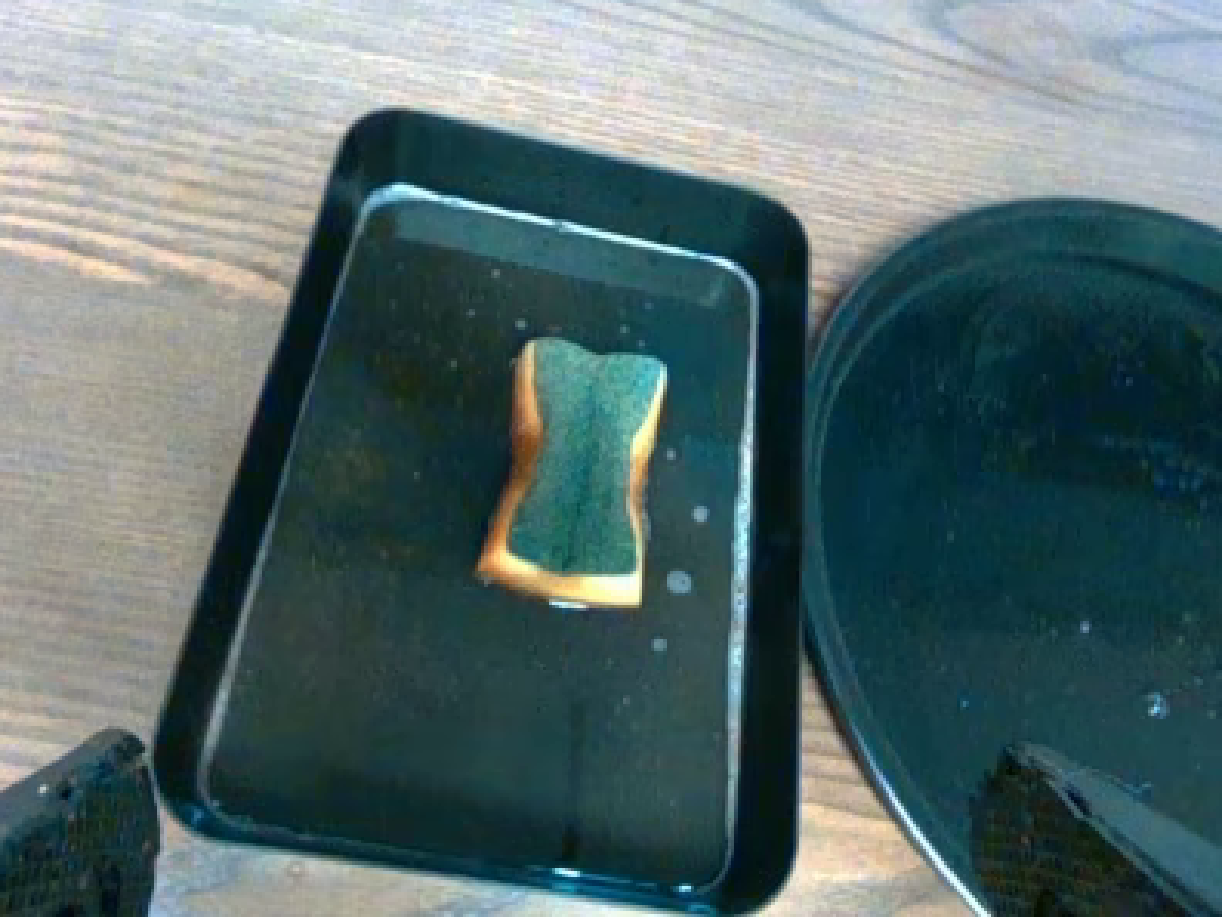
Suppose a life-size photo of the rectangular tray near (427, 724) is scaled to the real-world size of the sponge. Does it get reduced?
Yes.
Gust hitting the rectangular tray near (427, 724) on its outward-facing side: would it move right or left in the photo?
Right.
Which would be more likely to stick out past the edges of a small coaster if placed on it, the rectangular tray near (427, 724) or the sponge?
The rectangular tray.
